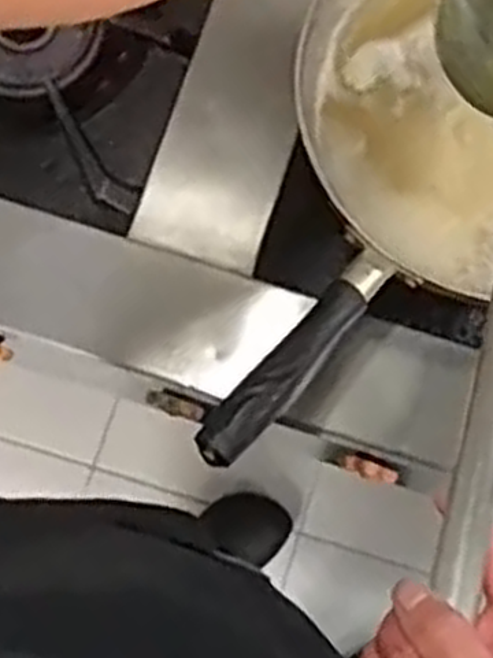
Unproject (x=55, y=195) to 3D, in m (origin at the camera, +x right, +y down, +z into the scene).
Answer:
(-0.135, -0.095, 0.761)

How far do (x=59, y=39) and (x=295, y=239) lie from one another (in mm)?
270

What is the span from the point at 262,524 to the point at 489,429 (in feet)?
3.12

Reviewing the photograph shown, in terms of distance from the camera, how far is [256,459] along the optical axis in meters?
1.45

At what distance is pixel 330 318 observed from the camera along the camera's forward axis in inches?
24.47

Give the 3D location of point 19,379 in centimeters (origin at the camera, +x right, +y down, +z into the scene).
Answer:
(-29.5, 6.6, 140.7)

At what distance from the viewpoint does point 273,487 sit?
142.8 centimetres

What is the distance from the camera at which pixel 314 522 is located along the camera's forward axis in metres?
1.40

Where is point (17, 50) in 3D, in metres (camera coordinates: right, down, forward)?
(-0.178, -0.217, 0.840)

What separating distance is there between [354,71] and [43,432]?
33.71 inches

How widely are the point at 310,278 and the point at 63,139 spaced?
0.668 ft

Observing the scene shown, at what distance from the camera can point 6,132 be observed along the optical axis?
768mm

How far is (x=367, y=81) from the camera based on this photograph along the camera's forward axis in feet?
2.37

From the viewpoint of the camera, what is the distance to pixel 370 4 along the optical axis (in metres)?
0.72

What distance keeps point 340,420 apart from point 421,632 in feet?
1.07

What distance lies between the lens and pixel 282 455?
143.2cm

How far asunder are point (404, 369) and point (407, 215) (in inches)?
4.33

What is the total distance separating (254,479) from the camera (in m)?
1.45
